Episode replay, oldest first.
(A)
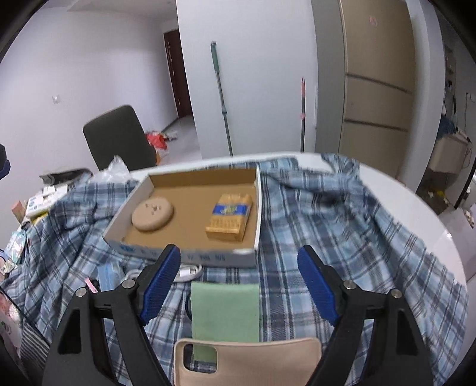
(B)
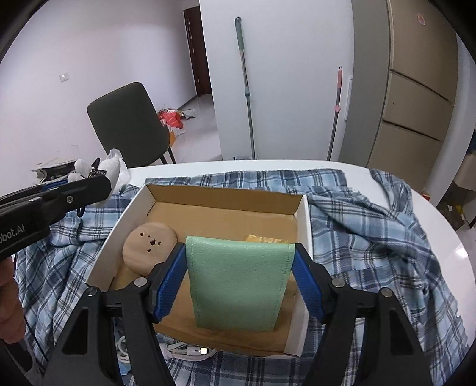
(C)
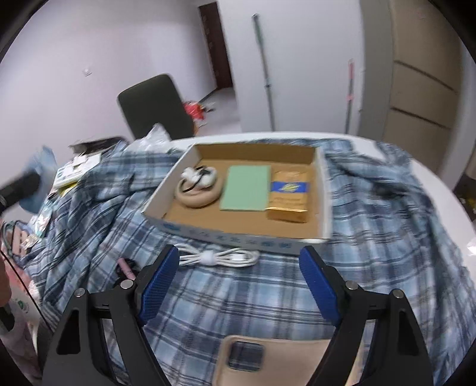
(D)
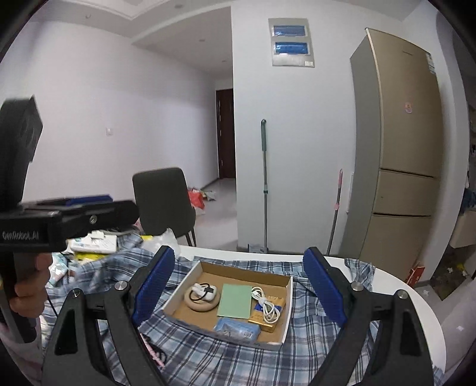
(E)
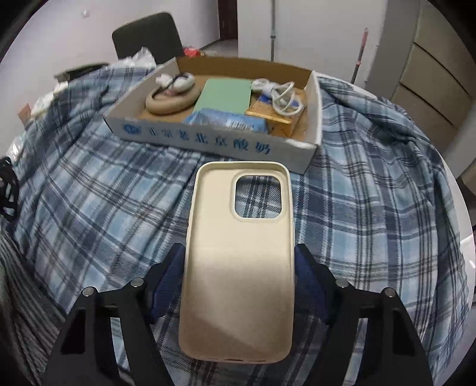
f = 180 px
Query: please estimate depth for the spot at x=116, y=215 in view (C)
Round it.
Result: Around 30 cm.
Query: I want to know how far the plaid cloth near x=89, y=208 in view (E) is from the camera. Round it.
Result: It's 15 cm away.
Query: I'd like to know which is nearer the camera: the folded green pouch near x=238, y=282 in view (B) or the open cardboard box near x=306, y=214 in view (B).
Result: The folded green pouch, I think.
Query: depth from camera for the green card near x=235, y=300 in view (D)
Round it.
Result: Looks like 36 cm.
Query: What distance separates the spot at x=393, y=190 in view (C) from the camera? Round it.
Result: Looks like 21 cm.
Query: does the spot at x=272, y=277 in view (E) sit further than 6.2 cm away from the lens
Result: yes
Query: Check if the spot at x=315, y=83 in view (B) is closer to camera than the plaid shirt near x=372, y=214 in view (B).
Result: no
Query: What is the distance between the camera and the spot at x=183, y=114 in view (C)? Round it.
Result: Its depth is about 104 cm.
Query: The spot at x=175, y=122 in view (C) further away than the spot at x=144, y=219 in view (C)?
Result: yes
